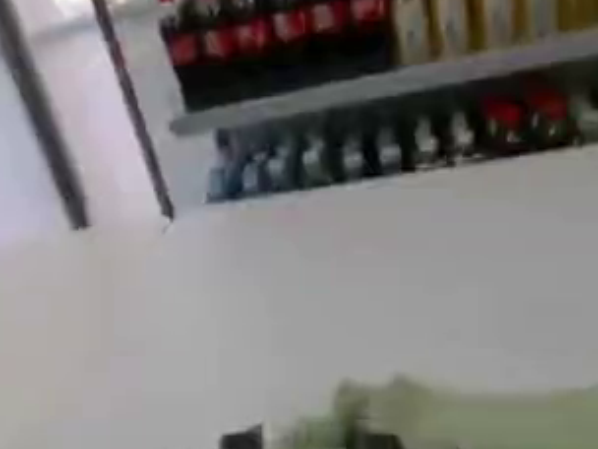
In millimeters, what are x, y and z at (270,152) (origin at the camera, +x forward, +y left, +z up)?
(1465, 66, 156)

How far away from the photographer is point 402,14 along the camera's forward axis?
1.183m

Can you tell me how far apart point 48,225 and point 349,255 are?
1.914 m

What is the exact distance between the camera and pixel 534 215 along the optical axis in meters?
0.441

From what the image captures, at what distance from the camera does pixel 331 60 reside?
1.247 meters

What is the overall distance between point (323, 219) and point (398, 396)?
23.8 cm

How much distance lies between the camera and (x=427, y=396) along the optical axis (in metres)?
0.287

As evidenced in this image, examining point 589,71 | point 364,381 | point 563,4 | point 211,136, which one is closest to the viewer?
point 364,381

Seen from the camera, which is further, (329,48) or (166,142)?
(166,142)

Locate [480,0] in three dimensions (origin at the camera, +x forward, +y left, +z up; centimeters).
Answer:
(116.9, -31.1, 38.0)

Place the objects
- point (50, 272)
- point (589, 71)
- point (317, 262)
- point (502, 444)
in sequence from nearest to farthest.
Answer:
1. point (502, 444)
2. point (317, 262)
3. point (50, 272)
4. point (589, 71)

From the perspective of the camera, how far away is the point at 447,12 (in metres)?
1.173

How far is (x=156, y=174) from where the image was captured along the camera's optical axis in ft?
4.121

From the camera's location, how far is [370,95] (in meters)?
1.223

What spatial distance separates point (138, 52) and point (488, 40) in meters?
0.951

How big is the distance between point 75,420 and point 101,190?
1831mm

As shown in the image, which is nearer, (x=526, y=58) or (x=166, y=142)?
(x=526, y=58)

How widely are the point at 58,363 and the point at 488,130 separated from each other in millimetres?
1052

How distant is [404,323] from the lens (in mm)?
358

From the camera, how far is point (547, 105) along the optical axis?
123.4 centimetres

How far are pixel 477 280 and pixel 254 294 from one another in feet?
0.461

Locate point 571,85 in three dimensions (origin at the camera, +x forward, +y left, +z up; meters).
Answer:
(1.365, -0.548, 0.276)

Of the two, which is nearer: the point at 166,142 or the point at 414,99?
the point at 414,99
